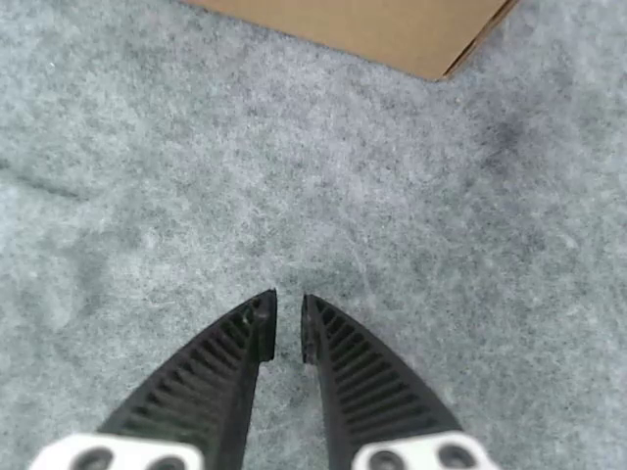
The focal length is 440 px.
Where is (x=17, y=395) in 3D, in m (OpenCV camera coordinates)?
(-0.120, 0.063, 0.173)

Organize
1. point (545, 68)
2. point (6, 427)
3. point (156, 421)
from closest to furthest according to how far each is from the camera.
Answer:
point (156, 421) → point (6, 427) → point (545, 68)

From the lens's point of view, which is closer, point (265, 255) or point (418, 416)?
point (418, 416)

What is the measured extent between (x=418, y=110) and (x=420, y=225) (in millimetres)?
54

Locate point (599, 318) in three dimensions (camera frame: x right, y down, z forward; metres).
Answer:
(0.123, 0.037, 0.197)

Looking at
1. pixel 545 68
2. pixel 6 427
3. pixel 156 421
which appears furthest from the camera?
pixel 545 68

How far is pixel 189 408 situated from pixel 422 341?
0.405 feet

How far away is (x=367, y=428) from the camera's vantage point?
0.09 meters

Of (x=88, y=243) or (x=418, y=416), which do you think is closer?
(x=418, y=416)

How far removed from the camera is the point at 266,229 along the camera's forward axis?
195mm

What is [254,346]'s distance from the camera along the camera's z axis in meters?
0.12

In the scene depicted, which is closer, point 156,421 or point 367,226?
point 156,421

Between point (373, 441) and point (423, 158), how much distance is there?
0.475 feet

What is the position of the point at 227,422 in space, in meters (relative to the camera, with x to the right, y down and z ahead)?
(-0.019, 0.037, 0.089)

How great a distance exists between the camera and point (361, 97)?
20.3 centimetres

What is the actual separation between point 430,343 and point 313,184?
8.6 cm

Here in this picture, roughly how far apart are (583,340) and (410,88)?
0.449 feet

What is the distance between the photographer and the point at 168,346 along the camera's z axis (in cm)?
18.6

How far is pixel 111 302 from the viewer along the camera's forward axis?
0.619 ft

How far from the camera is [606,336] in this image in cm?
19.6

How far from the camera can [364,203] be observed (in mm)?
198

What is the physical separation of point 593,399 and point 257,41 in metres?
0.22

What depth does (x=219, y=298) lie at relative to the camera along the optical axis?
190mm
